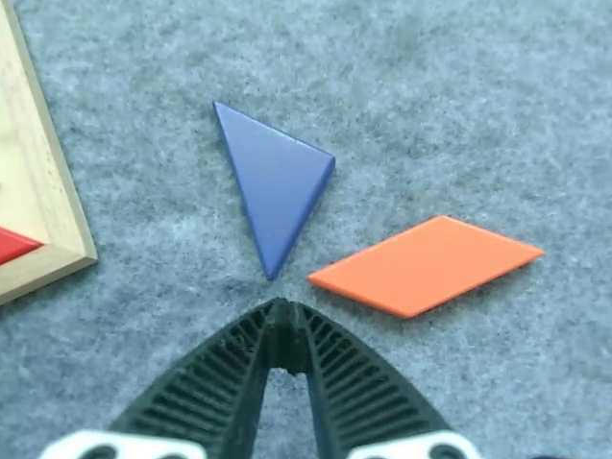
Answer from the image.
How far back from the lens is the dark blue triangle at column 277, row 181 (millimetres)? 143 mm
distance from the dark blue triangle at column 277, row 181 to the orange parallelogram at column 425, row 264 (millimetres)? 54 mm
Please tell me the depth of the spot at column 330, row 87 as seen from the camera. Report lengths in millimetres. 158 mm
Looking at this photo, what's the depth of the spot at column 306, row 240 (millimetres)? 146 mm
In this image, which is closer: the orange parallelogram at column 425, row 264 or the spot at column 406, row 60? the orange parallelogram at column 425, row 264
The spot at column 518, row 330 is how far from the camera (millimetres)? 137 mm
Give the depth of the spot at column 263, row 271 relative to the camera. Report lengths in millimetres. 144 mm
